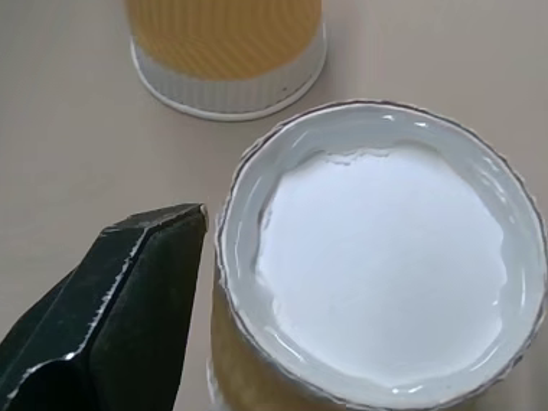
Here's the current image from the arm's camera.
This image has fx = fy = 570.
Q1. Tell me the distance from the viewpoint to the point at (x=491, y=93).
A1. Approx. 193 mm.

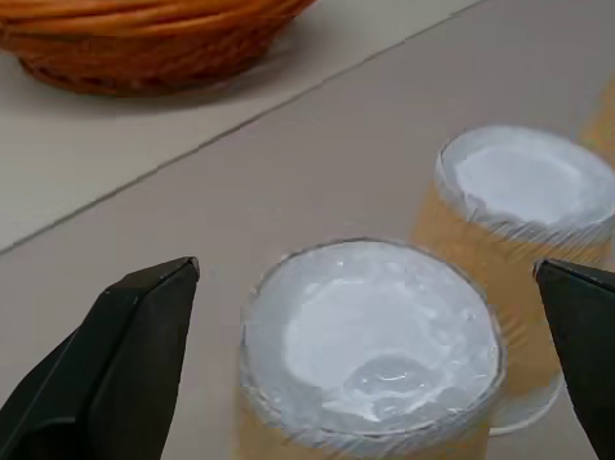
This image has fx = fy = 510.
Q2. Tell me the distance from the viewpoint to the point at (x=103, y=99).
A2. Approx. 336 mm.

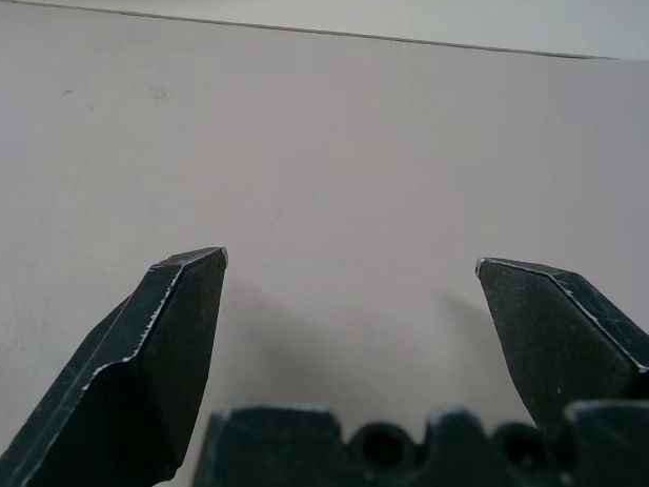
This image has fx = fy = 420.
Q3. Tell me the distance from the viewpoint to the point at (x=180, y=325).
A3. Approx. 69 mm.

